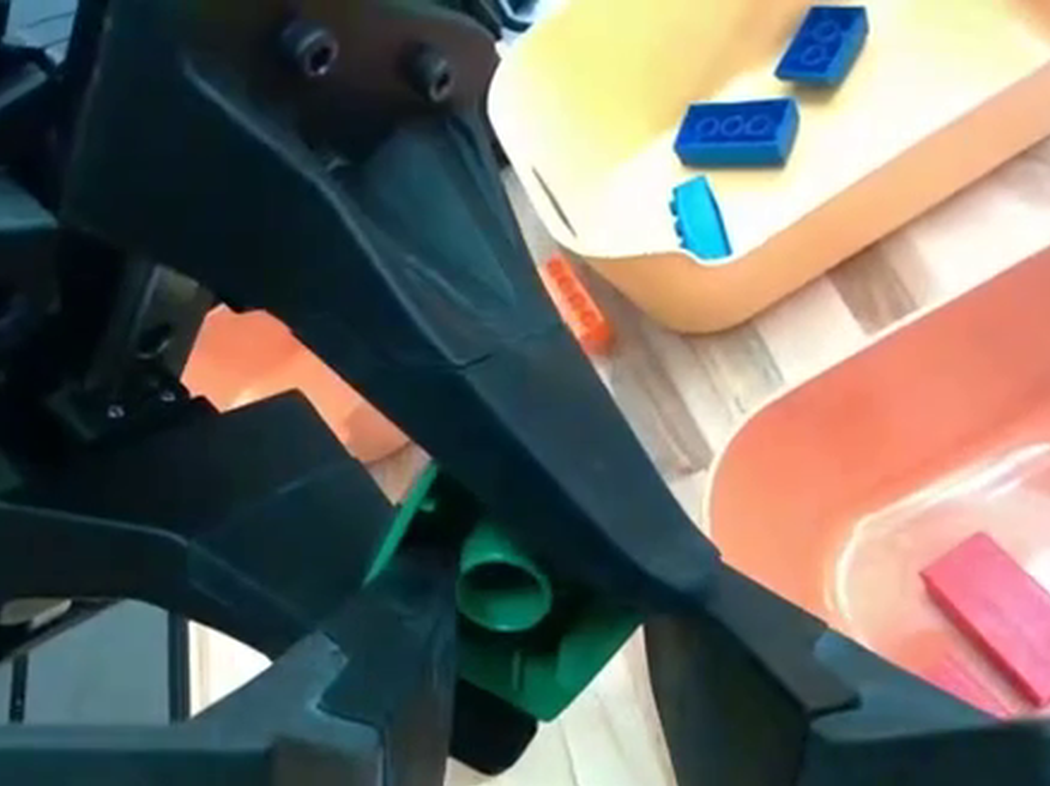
Input: For a person standing where the camera is and facing the same way, which hand, left or right, is farther from the blue block located at x=734, y=132?
Output: left
Input: When the wrist drifts right in the image from above the blue block located at x=734, y=132, is it going away from or toward the green block located at x=542, y=633?
Output: away from
Input: If the red block located at x=991, y=597 slid sideways at a constant speed, which way, left or right, would get it out of the photo later?
Output: left
Input: Suppose the green block located at x=542, y=633 is centered in the frame; which way should the camera turn to center the red block located at x=991, y=597 instead, right or left?
Output: right
Input: Sweeping a ruler's edge bottom-to-top across the picture, which object does it meet first, the red block located at x=991, y=597 or the blue block located at x=734, y=132?
Output: the red block
